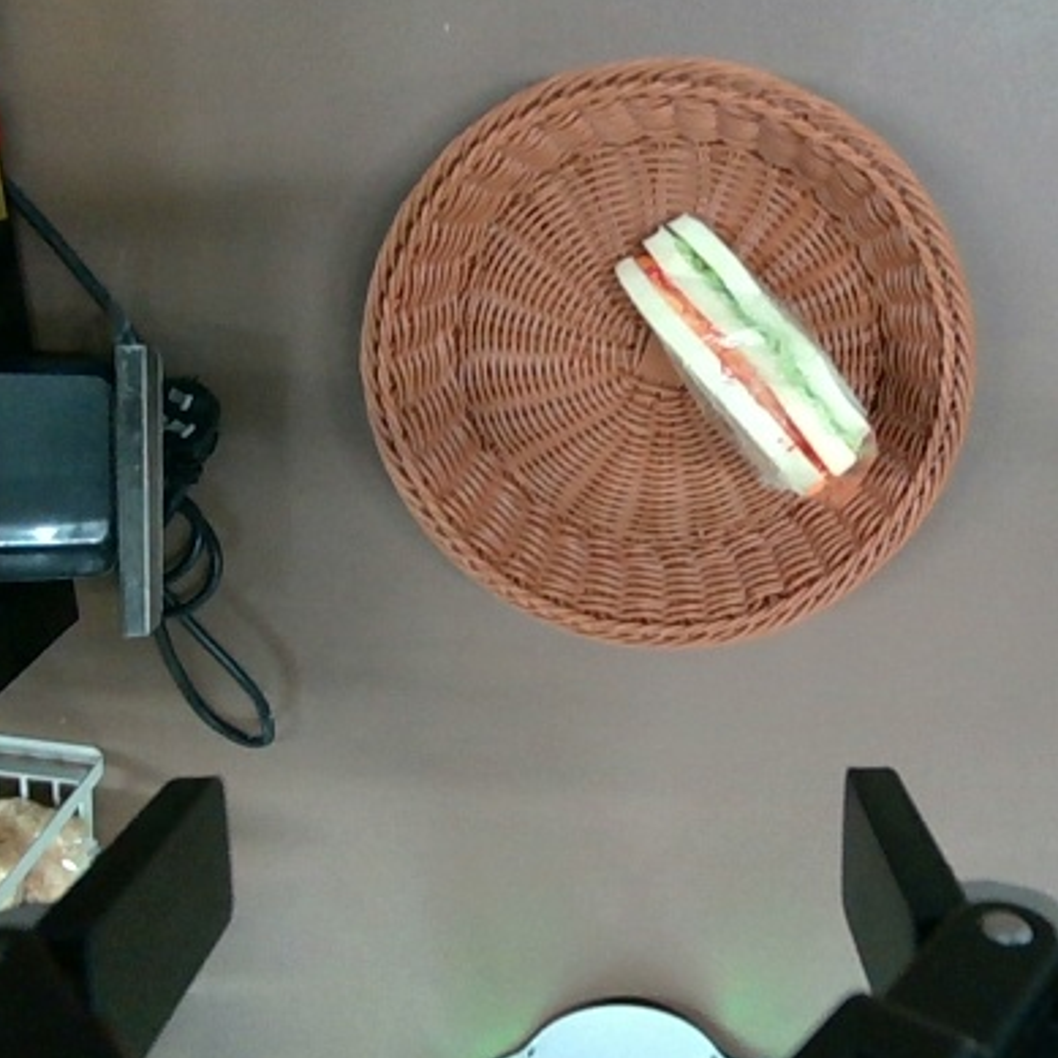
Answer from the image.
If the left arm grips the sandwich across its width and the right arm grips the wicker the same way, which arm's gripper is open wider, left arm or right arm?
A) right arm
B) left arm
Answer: A
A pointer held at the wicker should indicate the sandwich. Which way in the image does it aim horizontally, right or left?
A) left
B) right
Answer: B
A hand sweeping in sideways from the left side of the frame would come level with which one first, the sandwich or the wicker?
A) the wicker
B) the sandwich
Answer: A
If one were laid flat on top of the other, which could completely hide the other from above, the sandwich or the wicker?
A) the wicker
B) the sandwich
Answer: A
